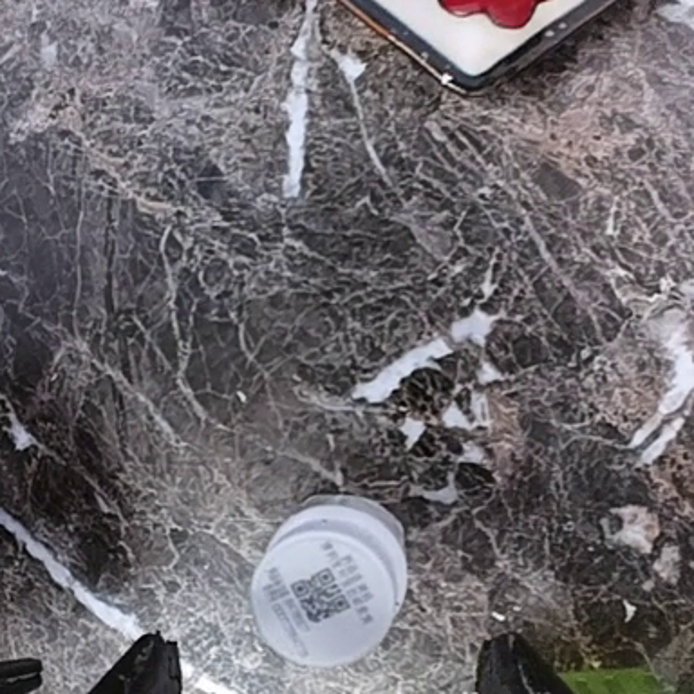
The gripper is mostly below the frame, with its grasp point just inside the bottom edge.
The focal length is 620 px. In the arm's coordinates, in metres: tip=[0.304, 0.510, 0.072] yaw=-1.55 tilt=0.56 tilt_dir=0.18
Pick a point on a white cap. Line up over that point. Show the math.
White cap: at (329, 586)
Where the gripper would land: (331, 656)
Gap right in the picture ≈ 0.000 m
Gap up in the picture ≈ 0.013 m
Picture right, in the arm's axes = (cos(yaw), sin(yaw)) = (cos(-1.55), sin(-1.55)) = (0.021, -1.000)
Picture up, in the arm's axes = (-sin(yaw), cos(yaw)) = (1.000, 0.021)
Move = gap right × picture right + gap up × picture up = 0.000 × (0.021, -1.000) + 0.013 × (1.000, 0.021) = (0.013, 0.000) m
Target = tip + move = (0.304, 0.510) + (0.013, 0.000) = (0.317, 0.510) m
Distance to move = √(0.013² + 0.000²) = 0.013 m
Lined up before the move (within 0.02 m)? 0.013 < 0.02, so yes
